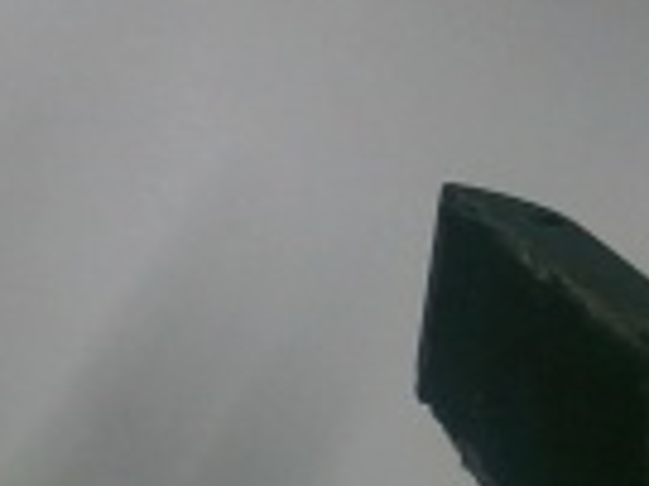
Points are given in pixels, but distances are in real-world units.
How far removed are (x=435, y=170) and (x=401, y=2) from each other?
1.71 inches

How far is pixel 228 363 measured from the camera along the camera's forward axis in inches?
7.46

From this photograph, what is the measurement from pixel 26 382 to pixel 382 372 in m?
0.064

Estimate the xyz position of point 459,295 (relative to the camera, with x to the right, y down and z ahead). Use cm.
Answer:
(1.2, 0.5, 10.3)

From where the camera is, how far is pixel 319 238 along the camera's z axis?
20.6 cm

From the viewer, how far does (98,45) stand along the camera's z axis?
21.5 centimetres

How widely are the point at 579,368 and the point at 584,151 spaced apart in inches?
5.98

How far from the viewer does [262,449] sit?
0.184m

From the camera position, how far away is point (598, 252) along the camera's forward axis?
9.5 centimetres

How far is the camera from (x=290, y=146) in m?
0.214

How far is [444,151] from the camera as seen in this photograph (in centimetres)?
22.3

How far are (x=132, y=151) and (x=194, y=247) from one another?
2.4 cm

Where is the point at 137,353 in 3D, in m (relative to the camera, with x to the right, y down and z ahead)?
(-0.034, 0.020, 0.186)

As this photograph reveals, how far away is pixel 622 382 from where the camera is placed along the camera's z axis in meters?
0.081

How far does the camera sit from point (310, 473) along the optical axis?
0.184 meters

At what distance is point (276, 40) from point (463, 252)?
0.440 feet

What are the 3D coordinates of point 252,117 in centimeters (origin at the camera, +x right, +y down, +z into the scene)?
(-1.5, -2.6, 21.6)
